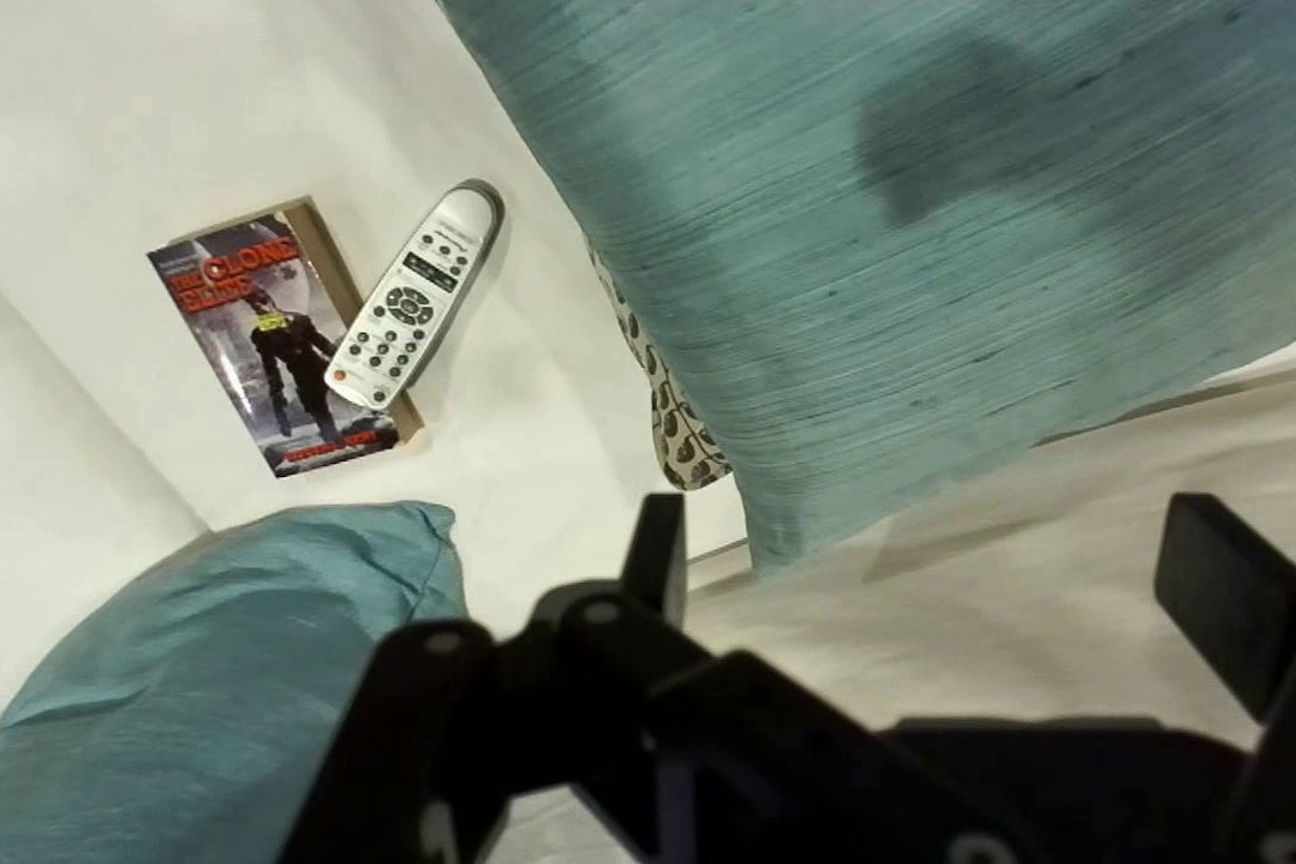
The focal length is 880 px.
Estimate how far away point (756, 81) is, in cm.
27.9
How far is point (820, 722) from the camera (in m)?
0.087
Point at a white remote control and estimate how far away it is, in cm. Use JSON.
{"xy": [392, 339], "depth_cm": 58.2}
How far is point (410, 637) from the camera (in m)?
0.107
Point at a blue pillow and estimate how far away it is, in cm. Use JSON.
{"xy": [151, 751], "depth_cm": 53.4}
